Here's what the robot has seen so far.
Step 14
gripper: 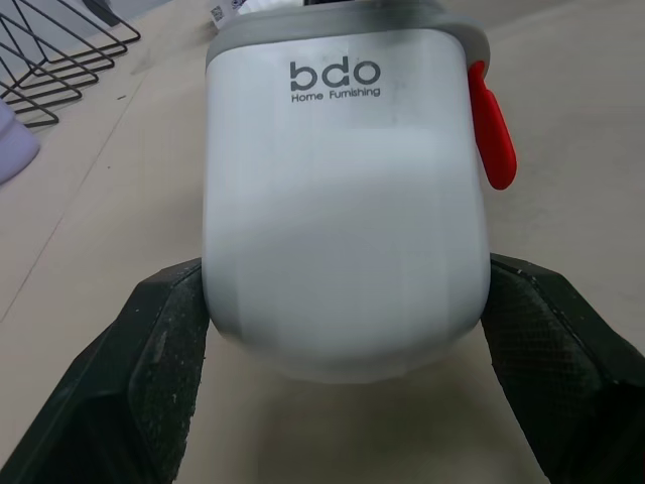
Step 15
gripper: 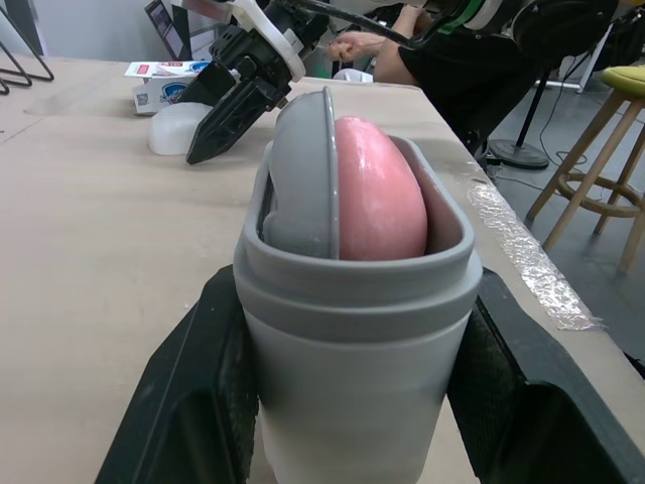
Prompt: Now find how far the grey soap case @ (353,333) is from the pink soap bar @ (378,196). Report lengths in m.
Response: About 0.023 m.

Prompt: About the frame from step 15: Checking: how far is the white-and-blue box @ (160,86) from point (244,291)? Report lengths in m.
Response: About 0.352 m.

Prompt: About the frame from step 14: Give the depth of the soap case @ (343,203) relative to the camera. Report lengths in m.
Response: About 0.080 m.

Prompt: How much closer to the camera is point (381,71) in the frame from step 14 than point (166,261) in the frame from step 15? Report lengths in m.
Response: 0.122 m.

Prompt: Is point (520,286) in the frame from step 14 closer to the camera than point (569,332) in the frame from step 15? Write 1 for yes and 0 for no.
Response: 1

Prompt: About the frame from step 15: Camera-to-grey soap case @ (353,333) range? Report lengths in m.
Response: About 0.058 m.

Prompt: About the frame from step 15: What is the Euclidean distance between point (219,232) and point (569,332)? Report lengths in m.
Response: About 0.195 m.

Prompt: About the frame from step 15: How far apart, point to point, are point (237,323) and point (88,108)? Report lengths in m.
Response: About 0.401 m.

